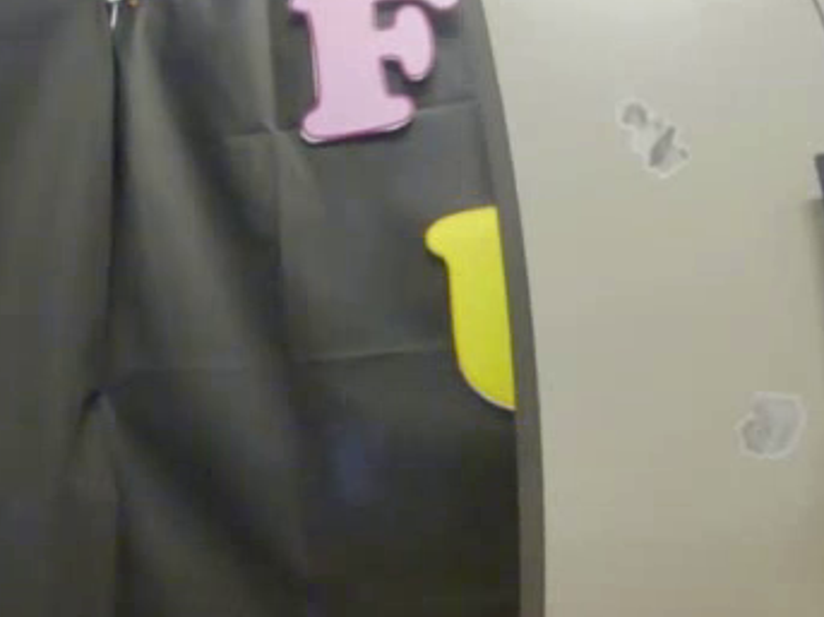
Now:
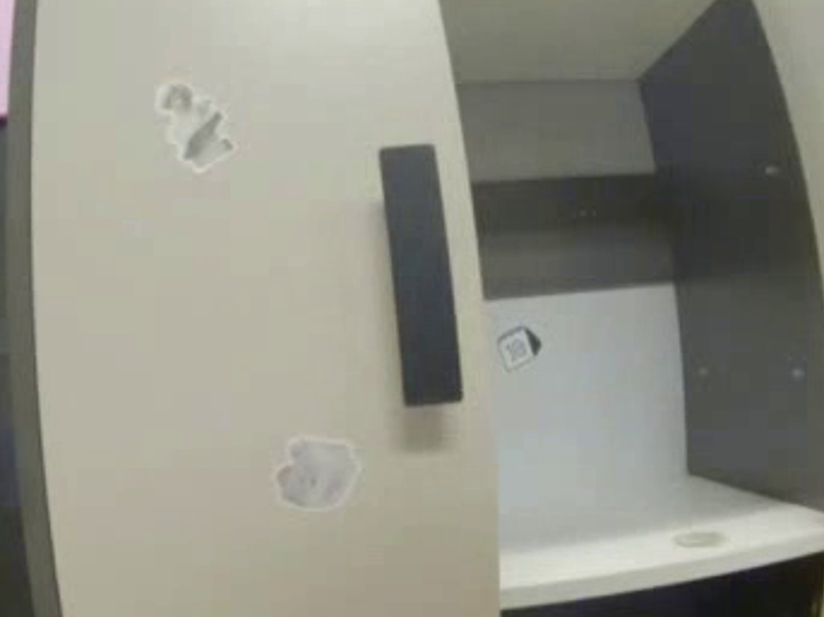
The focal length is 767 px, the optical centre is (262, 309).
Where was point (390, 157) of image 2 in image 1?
[823, 162]
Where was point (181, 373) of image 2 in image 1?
[667, 347]
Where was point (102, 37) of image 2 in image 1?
[558, 62]
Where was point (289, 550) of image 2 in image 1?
[752, 495]
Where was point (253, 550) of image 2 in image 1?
[723, 497]
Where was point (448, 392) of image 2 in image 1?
out of view
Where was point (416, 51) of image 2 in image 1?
out of view
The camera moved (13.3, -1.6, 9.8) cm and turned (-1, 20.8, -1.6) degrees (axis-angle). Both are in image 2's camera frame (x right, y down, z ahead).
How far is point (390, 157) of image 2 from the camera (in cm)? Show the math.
Match in image 1: (823, 162)
Lens distortion: too large to triangulate
Depth by eye ~ 39.0 cm
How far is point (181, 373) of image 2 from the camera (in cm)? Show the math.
Match in image 1: (667, 347)
Lens distortion: too large to triangulate
Depth by eye ~ 43.1 cm
